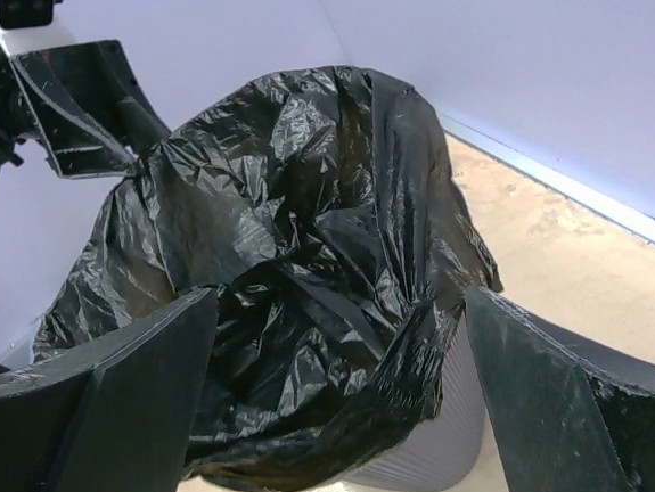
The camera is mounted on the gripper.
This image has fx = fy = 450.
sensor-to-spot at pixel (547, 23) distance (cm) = 40.5
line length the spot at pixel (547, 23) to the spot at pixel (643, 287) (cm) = 26.6
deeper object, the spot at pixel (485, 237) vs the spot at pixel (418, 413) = spot at pixel (485, 237)
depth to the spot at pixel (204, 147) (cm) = 34.9
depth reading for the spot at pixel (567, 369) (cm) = 8.0
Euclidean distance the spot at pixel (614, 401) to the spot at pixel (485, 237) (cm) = 48.6
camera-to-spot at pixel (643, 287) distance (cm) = 41.4
